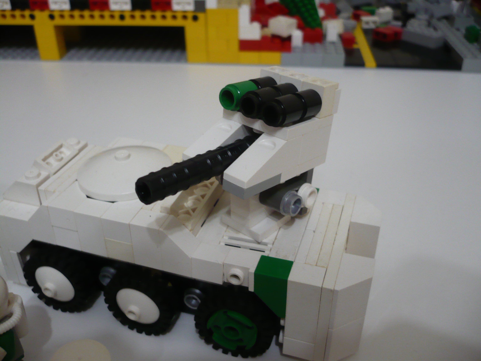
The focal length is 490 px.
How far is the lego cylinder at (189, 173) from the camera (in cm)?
13.3
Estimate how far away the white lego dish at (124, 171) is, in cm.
16.6
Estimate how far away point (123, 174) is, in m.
0.162
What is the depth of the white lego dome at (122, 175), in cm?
16.6
